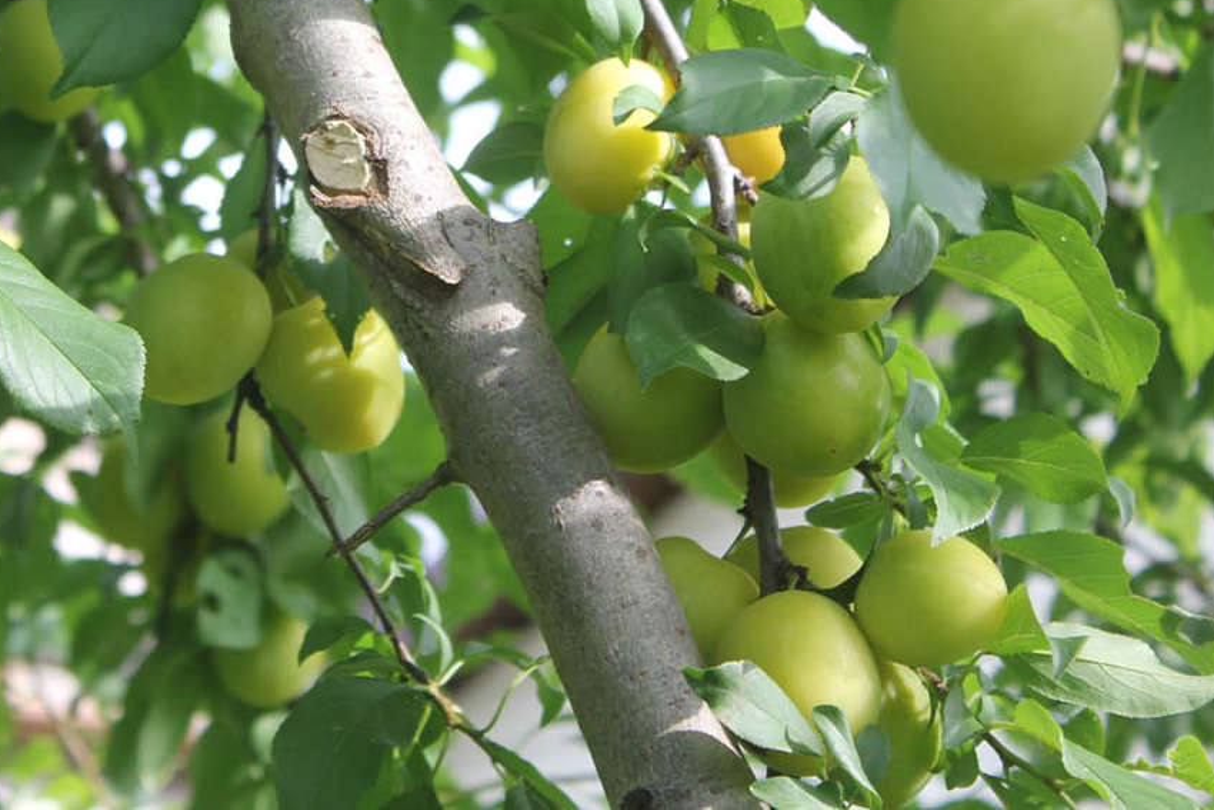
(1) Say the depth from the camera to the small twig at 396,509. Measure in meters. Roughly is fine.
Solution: Its depth is about 0.54 meters.
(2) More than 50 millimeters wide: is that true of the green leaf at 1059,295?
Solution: No.
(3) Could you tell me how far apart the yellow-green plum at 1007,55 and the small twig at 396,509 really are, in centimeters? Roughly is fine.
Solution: About 20 centimeters apart.
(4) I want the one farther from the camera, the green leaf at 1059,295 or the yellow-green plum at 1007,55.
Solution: I think the green leaf.
